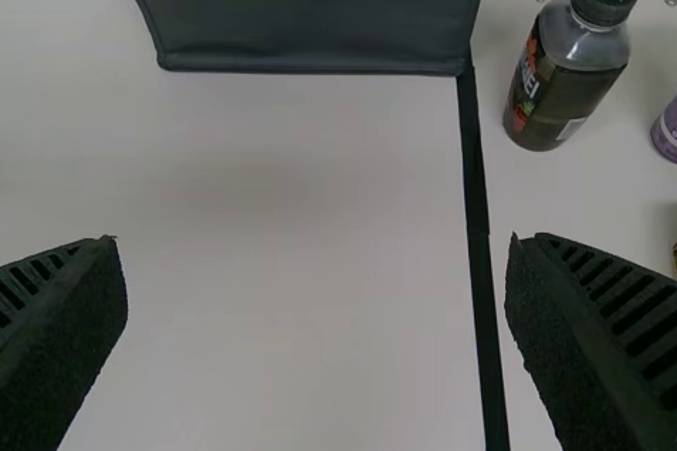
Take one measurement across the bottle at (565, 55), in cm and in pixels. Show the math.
Actual size ≈ 7.2 cm
Endpoints: (527, 40), (618, 76)
Size in pixels = √((618 − 527)² + (76 − 40)²) = 98 px
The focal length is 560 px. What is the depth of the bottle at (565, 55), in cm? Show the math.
Depth = focal length × actual size ÷ size in pixels = 560 × 7.2 ÷ 98 = 41.1 cm
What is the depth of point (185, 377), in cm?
42.2
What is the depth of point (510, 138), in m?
0.516
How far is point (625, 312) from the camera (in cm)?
8.4
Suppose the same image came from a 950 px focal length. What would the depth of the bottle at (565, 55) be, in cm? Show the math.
Depth = focal length × actual size ÷ size in pixels = 950 × 7.2 ÷ 98 = 69.8 cm
